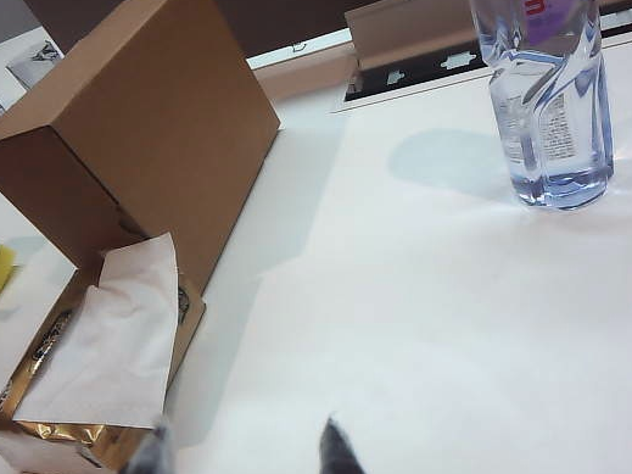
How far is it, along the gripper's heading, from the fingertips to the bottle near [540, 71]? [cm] The remaining forward travel before the fingers are even with the bottle near [540, 71] is 23.4 centimeters.
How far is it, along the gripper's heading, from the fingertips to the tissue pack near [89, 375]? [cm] The remaining forward travel before the fingers are even with the tissue pack near [89, 375] is 17.2 centimeters.
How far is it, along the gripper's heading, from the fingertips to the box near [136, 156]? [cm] The remaining forward travel before the fingers are even with the box near [136, 156] is 29.0 centimeters.
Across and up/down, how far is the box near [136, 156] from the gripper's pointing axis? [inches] In the gripper's own frame, pointing the fingers straight at the box near [136, 156] calls for a shift of 4.5 inches to the left and 3.5 inches down.
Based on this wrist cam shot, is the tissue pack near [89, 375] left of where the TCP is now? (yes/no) yes
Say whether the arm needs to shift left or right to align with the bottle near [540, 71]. To grasp the bottle near [540, 71], the jaws have to slide right.
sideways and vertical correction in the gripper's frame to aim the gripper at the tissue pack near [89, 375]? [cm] Aligning the claw with the tissue pack near [89, 375] in the gripper's own frame takes 12.4 centimeters to the left and 17.8 centimeters down.
